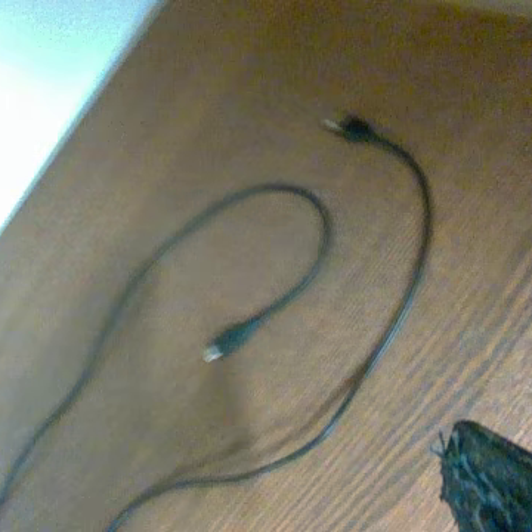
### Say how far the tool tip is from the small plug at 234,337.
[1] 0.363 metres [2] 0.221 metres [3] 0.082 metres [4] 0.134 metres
2

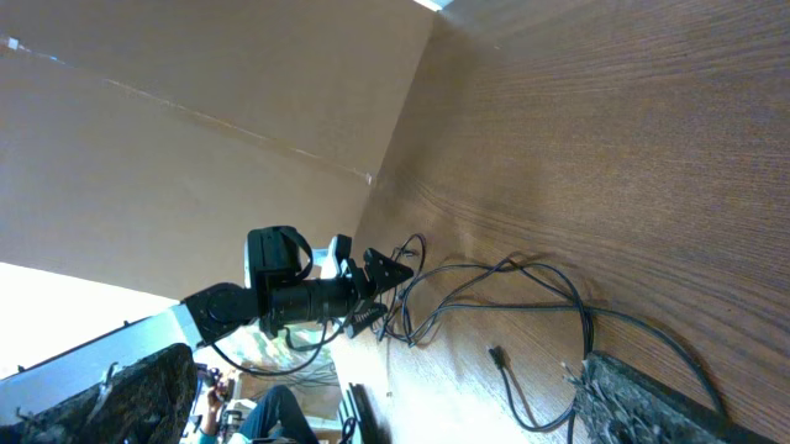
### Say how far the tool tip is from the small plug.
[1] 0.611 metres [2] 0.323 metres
2

